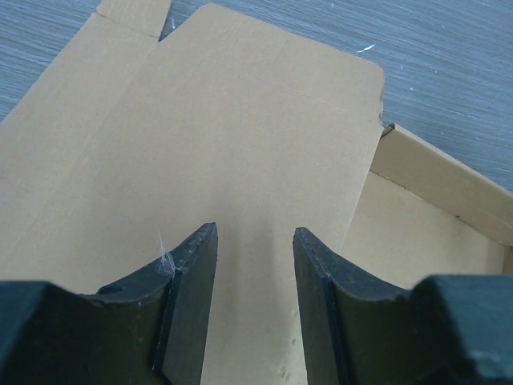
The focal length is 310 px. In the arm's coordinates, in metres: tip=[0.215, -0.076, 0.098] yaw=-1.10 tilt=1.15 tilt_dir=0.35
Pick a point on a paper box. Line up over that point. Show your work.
Paper box: at (239, 123)
Where the gripper would land: (235, 238)
Offset right in the image ≈ 0.001 m
Offset up in the image ≈ 0.077 m
Image right, in the arm's axes = (cos(yaw), sin(yaw)) = (cos(-1.10), sin(-1.10)) = (0.454, -0.891)
Image up, in the arm's axes = (-sin(yaw), cos(yaw)) = (0.891, 0.454)
Move = offset right · image right + offset up · image up = 0.001 · (0.454, -0.891) + 0.077 · (0.891, 0.454) = (0.069, 0.034) m
New position = tip + move = (0.215, -0.076) + (0.069, 0.034) = (0.284, -0.042) m
Distance to move = √(0.069² + 0.034²) = 0.077 m
Lined up before moving (within 0.02 m)? 0.077 ≥ 0.02, so no
